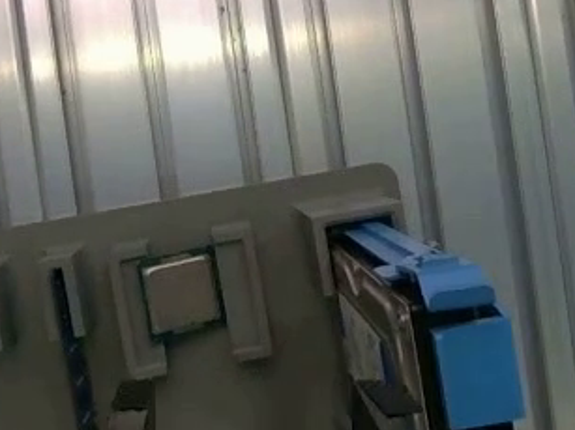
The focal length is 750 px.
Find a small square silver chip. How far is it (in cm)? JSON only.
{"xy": [178, 294], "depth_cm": 33.0}
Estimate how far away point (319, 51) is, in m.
0.36
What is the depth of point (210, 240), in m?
0.34
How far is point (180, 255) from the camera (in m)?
0.34
